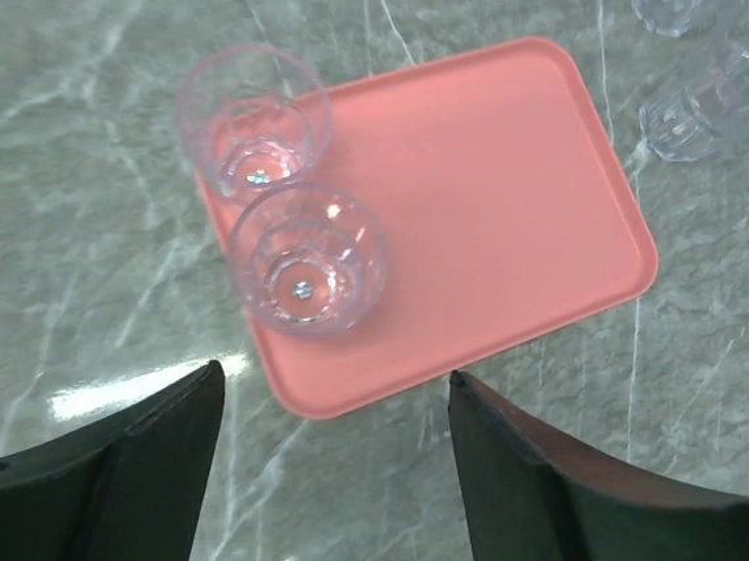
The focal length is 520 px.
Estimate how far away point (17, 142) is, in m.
0.347
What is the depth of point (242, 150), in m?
0.366
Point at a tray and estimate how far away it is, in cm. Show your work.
Position in the image: (478, 154)
Opposite edges: (369, 79), (480, 359)
Apparent size = sqrt((480 - 369)**2 + (359 - 79)**2) = 301 px
Real size ~ 22.3 cm
Distance = focal length * real size / apparent size = 520 * 22.3 / 301 = 38.5 cm
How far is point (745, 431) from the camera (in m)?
0.393
